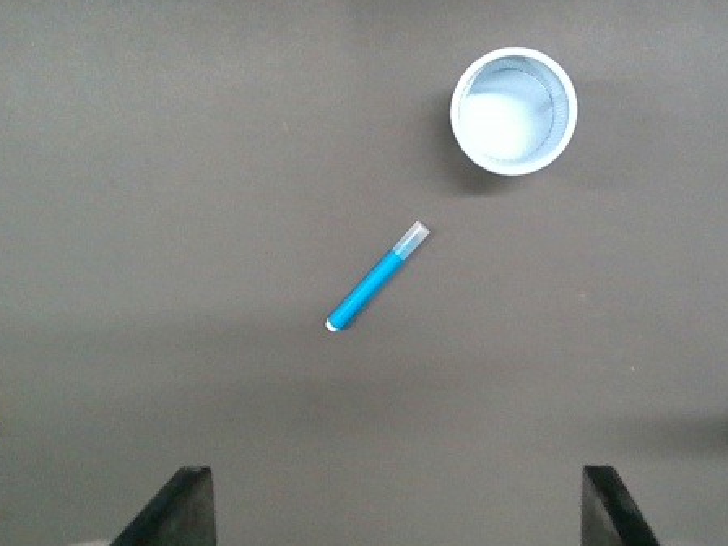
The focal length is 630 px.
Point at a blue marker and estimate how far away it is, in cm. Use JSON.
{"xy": [363, 293], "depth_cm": 57.6}
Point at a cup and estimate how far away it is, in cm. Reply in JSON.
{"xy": [514, 101], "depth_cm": 52.8}
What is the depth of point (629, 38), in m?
0.527
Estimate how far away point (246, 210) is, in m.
0.581
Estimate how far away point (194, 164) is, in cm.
57.5
